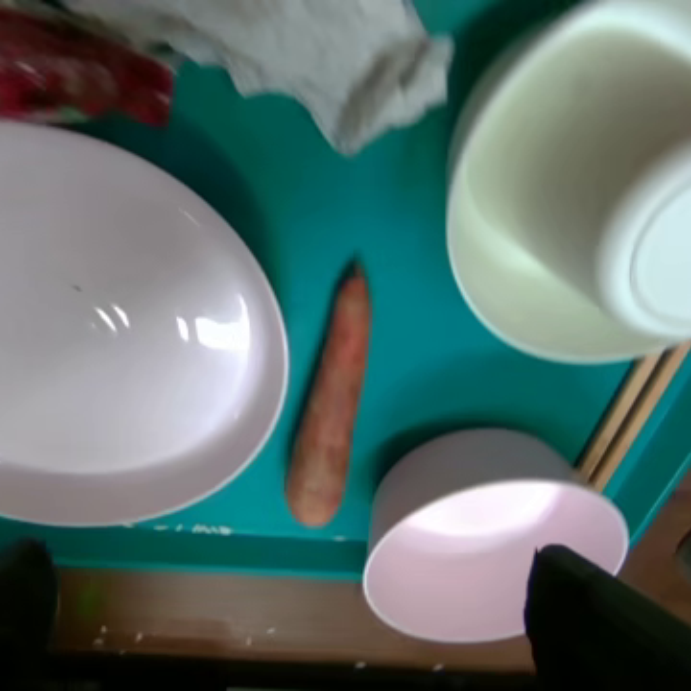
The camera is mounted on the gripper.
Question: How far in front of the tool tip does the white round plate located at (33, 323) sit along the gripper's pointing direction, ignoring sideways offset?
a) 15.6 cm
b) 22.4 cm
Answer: a)

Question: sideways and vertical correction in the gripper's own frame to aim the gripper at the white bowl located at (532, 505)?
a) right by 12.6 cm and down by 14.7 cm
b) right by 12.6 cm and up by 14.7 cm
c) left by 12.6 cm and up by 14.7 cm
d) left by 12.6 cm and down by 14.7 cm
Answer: a)

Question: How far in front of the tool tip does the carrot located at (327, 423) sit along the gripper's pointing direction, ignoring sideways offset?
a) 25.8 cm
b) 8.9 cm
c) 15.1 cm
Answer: c)

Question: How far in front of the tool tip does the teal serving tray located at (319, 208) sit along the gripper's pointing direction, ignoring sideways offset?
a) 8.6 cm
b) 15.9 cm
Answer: b)

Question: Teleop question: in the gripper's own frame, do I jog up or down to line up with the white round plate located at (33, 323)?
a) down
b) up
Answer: a)

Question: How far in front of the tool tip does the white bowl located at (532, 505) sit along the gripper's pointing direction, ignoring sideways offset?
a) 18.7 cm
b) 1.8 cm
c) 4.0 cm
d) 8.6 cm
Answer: a)

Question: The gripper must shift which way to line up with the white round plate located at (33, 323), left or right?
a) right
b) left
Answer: b)

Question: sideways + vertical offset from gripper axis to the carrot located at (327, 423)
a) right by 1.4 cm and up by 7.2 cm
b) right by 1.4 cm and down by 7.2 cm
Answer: b)

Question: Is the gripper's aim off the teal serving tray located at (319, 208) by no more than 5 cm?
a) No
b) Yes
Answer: b)

